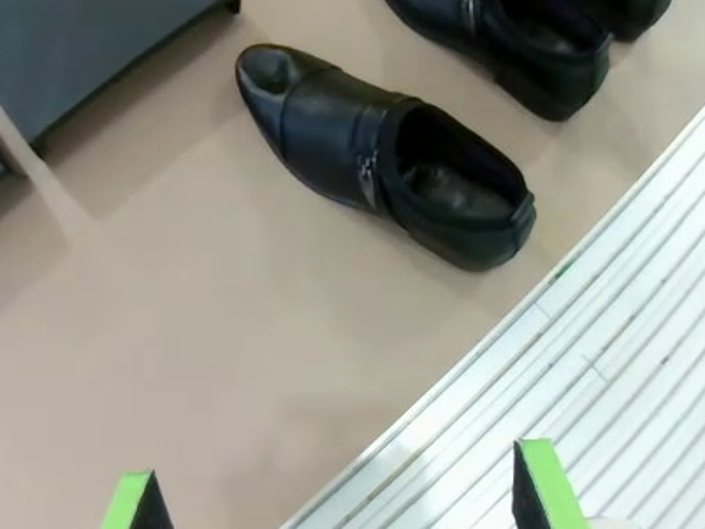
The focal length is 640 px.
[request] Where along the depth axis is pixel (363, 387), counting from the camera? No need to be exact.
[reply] 48 cm
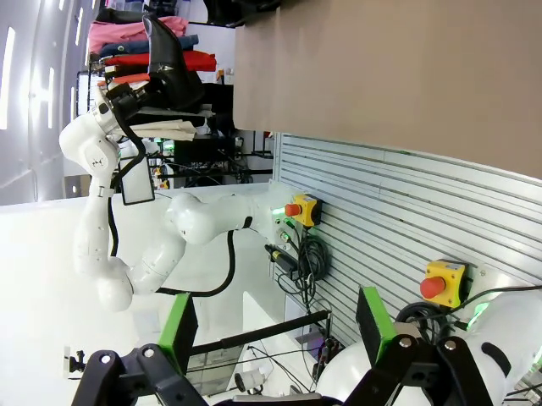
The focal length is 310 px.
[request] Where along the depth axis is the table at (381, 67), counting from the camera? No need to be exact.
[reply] 49 cm
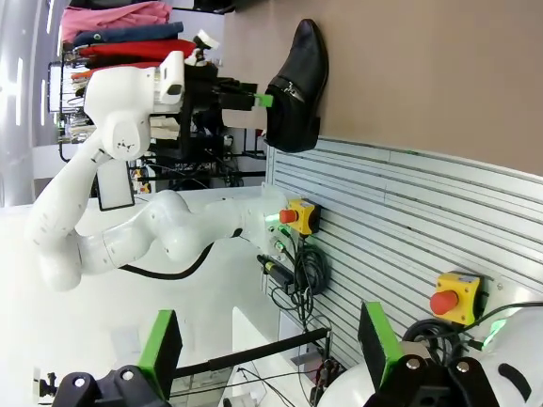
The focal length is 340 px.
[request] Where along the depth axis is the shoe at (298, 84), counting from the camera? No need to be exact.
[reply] 62 cm
